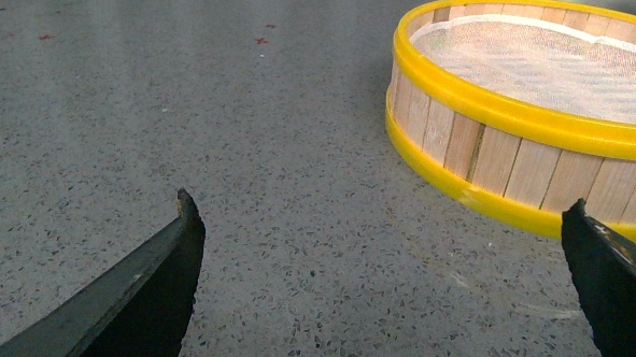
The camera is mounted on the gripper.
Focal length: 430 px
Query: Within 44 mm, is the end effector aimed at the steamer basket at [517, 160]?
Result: No
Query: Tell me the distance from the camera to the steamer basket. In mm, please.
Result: 205 mm
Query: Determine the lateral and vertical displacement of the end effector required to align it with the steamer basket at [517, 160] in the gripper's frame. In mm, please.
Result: Right 76 mm; down 44 mm
